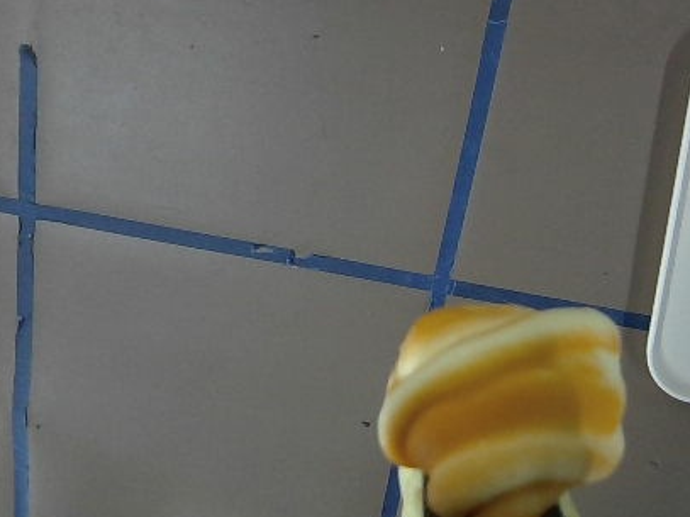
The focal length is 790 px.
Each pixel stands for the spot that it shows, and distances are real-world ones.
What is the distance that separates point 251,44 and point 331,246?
122mm

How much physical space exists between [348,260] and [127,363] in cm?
15.7

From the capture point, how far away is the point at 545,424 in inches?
5.01

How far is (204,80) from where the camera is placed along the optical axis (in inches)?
17.15

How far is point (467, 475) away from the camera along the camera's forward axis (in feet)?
0.423

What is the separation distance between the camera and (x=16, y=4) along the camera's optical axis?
17.07 inches

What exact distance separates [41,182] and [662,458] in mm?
410

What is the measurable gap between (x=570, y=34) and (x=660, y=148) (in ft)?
0.264

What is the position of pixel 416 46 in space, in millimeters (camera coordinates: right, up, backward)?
(38, 113, -413)

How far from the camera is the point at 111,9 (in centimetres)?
42.8

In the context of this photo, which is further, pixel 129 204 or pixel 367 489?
pixel 367 489

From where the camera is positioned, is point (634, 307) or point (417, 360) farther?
point (634, 307)

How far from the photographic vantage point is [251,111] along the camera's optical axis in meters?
0.438

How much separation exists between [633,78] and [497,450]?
0.329 m

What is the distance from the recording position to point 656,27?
391 mm

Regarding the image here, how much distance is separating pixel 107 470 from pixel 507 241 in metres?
0.304

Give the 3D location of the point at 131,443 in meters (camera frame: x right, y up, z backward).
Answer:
(-0.137, -0.119, -0.533)

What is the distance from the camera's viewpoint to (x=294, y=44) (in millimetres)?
421

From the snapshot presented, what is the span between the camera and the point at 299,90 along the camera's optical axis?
43.0 cm

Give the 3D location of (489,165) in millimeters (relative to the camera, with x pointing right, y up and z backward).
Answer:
(80, 52, -432)

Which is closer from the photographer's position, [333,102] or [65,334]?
[333,102]

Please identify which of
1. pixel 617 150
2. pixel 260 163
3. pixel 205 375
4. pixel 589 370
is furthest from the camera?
pixel 205 375

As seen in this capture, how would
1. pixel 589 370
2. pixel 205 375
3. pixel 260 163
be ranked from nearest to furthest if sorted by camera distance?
1. pixel 589 370
2. pixel 260 163
3. pixel 205 375
